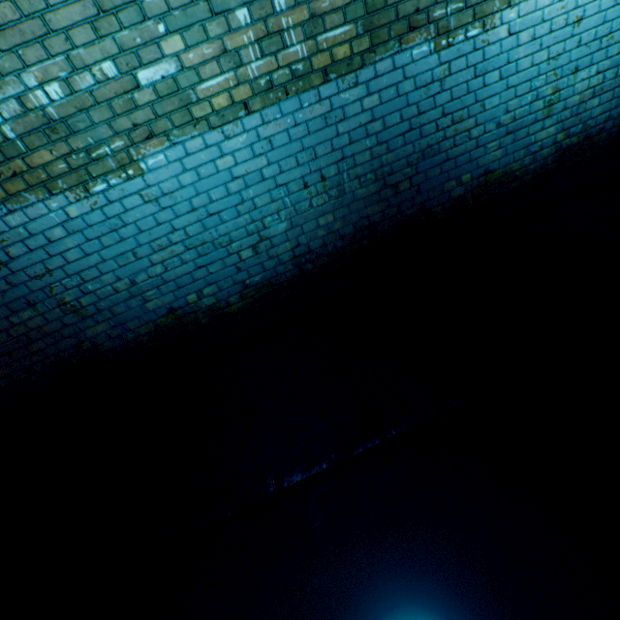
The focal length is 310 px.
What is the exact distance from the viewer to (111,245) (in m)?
2.51

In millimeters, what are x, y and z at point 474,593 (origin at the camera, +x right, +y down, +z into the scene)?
(829, 1431, 1565)

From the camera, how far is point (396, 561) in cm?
177

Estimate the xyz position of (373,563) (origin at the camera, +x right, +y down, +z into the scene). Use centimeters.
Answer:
(37, 147, 180)

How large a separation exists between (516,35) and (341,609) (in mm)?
4240

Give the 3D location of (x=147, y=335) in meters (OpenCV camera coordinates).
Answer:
(-1.55, 0.25, 2.96)

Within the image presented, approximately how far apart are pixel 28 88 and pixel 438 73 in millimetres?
2904

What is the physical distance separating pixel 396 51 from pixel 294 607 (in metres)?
3.78

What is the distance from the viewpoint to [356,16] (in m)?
2.19

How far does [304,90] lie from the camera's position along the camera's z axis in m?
2.33

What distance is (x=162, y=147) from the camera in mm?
2277

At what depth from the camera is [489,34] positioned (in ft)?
8.11

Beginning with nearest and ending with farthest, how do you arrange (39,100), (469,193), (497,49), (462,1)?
1. (39,100)
2. (462,1)
3. (497,49)
4. (469,193)

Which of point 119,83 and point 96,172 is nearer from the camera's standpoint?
point 119,83

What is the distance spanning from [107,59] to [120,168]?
63cm

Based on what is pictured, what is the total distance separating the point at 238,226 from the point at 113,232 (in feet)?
3.20

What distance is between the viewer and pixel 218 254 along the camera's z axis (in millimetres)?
2764

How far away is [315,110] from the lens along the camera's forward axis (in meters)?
2.42

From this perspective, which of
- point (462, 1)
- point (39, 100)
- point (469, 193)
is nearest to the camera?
point (39, 100)

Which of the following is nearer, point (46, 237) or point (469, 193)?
point (46, 237)

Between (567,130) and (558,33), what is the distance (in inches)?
33.2

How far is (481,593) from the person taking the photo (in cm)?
156
